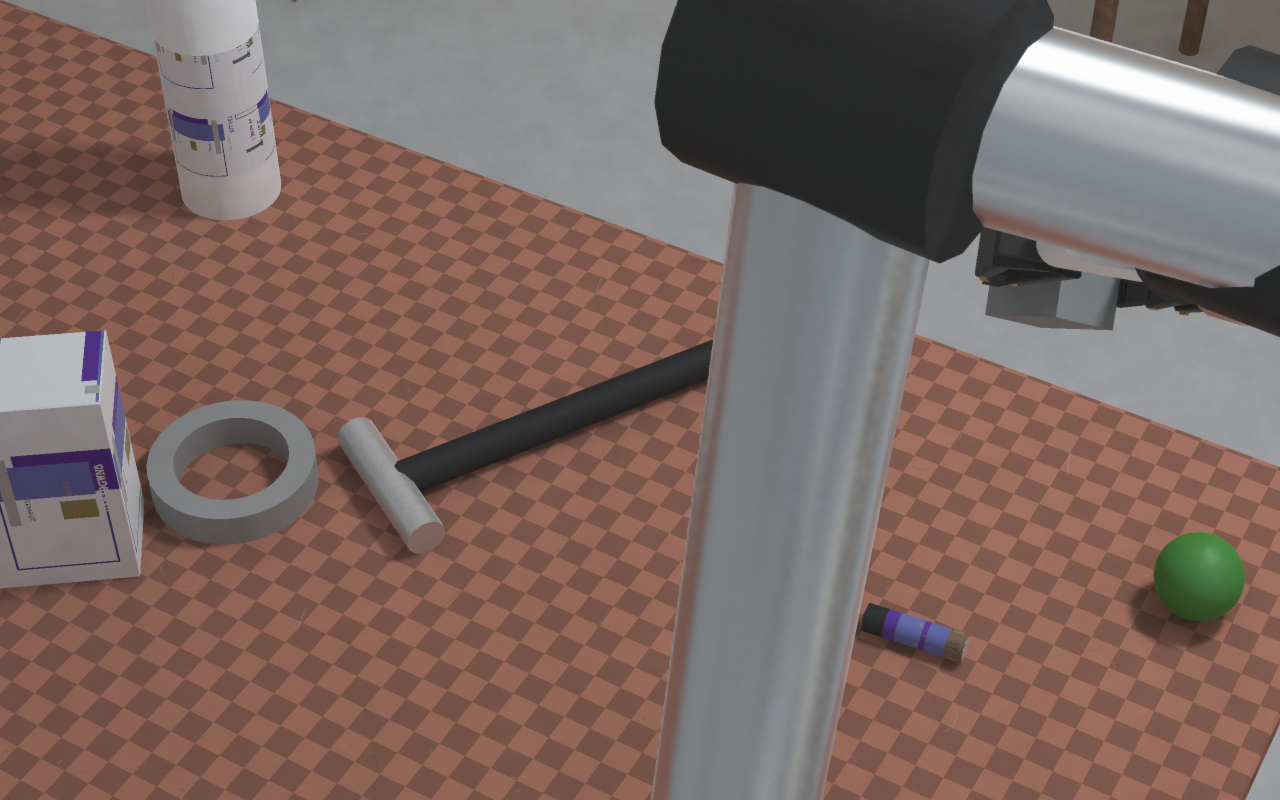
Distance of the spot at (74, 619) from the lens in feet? 4.6 ft
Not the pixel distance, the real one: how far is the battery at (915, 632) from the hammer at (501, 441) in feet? 1.0 ft
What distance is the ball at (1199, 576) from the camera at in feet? 4.4 ft
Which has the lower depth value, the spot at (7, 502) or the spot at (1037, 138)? the spot at (1037, 138)
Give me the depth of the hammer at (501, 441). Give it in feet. 4.8 ft
